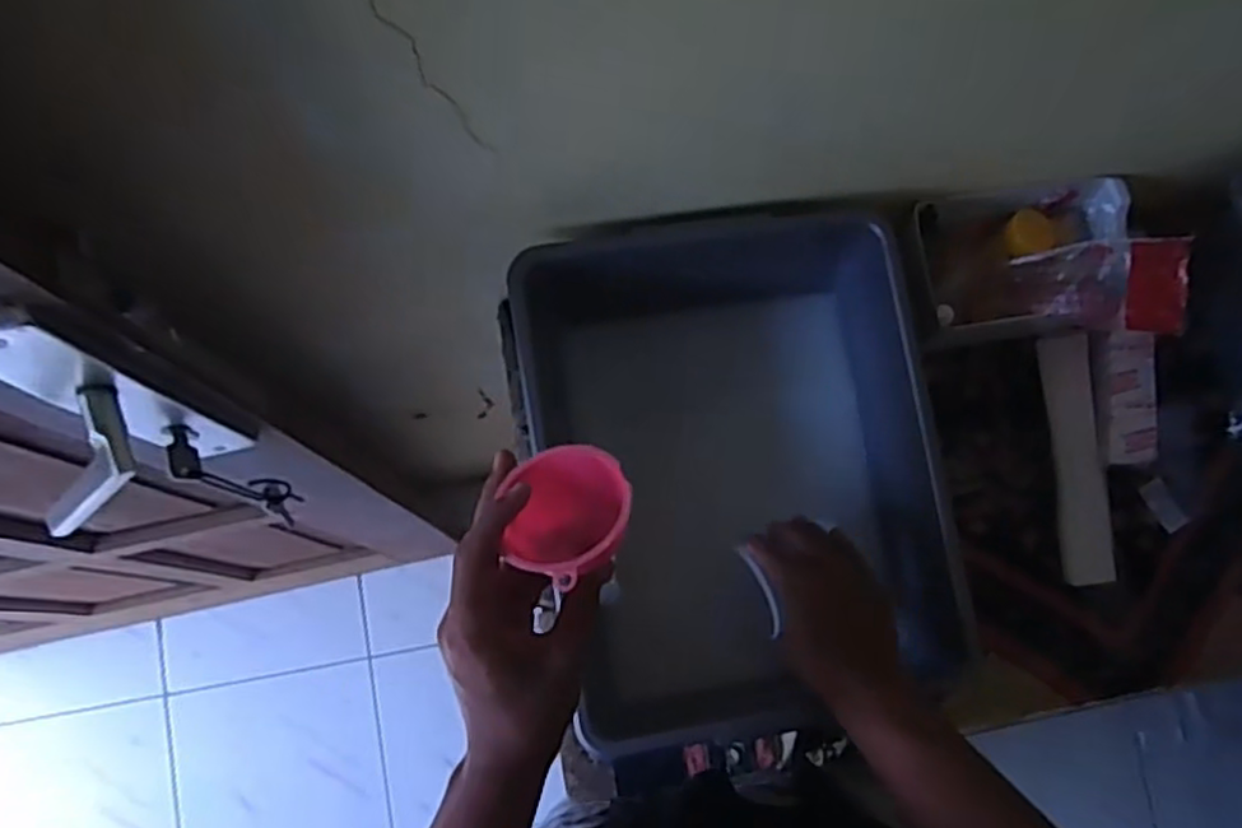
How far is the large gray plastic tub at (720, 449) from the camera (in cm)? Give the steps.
Edge pixels: (678, 219), (778, 734)
Real size ≈ 42.5 cm
Apparent size = √((778 - 678)² + (734 - 219)²) = 525 px
Focal length ≈ 860 px
Depth = focal length · real size / apparent size = 860 · 42.5 / 525 = 69.6 cm
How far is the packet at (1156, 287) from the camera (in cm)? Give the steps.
Edge pixels: (1163, 238), (1154, 337)
Real size ≈ 7.8 cm
Apparent size = √((1163 - 1154)² + (337 - 238)²) = 99 px
Depth = focal length · real size / apparent size = 860 · 7.8 / 99 = 67.8 cm
